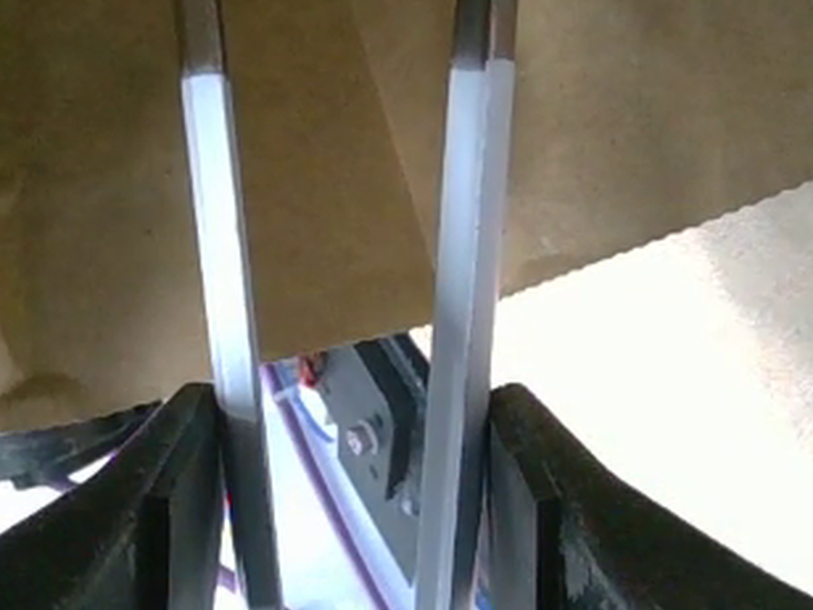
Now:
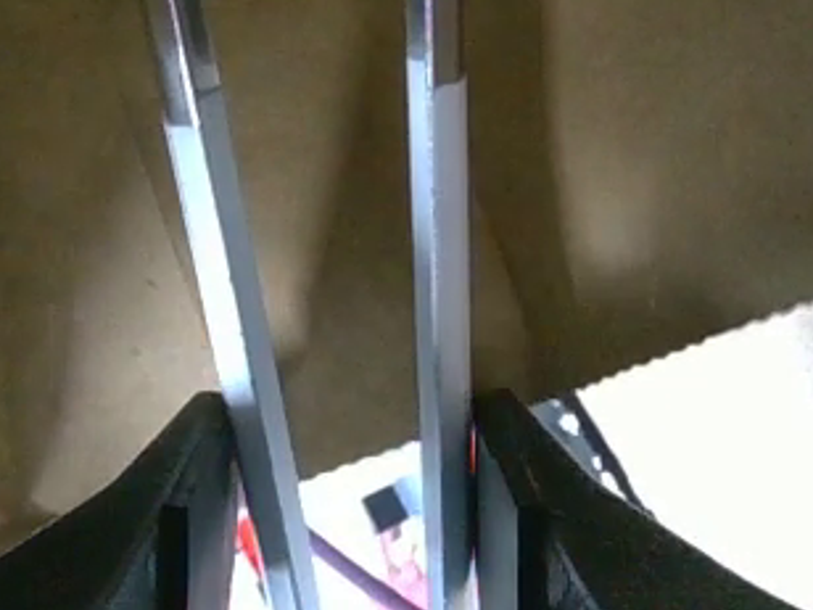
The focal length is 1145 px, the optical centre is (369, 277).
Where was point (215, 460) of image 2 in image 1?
on the gripper
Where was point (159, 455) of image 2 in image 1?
on the gripper
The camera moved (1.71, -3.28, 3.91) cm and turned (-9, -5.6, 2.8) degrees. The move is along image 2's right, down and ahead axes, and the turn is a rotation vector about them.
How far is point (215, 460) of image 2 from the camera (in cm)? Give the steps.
In image 1: it moves with the camera, so can't triangulate
Depth by eye ~ 11.8 cm
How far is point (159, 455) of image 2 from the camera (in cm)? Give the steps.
In image 1: it moves with the camera, so can't triangulate
Depth by eye ~ 11.2 cm
